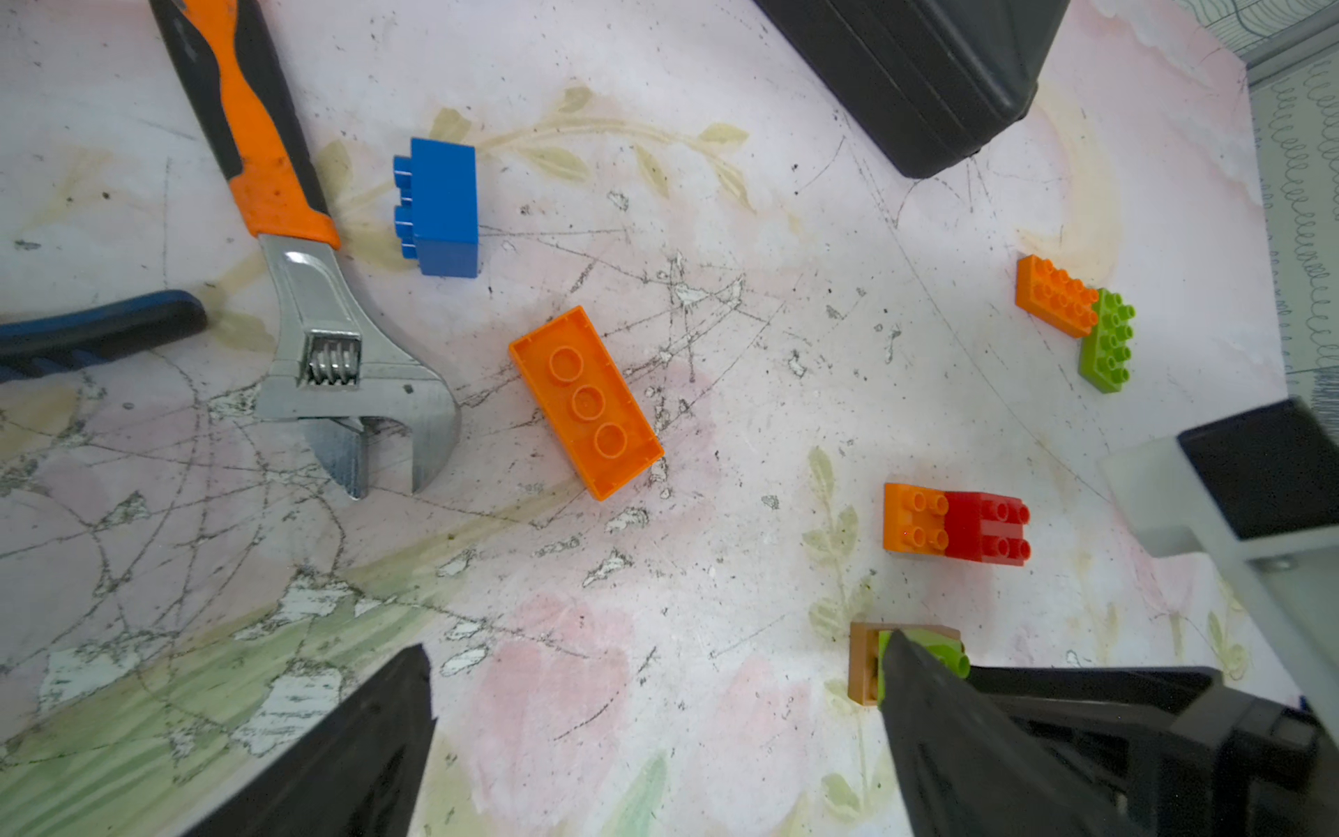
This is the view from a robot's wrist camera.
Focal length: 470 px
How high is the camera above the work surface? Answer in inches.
about 7.3 inches
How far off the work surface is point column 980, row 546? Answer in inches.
about 1.1 inches
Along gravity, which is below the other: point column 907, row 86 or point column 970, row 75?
point column 907, row 86
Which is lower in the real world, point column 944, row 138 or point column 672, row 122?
point column 672, row 122
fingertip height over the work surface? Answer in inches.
about 3.6 inches
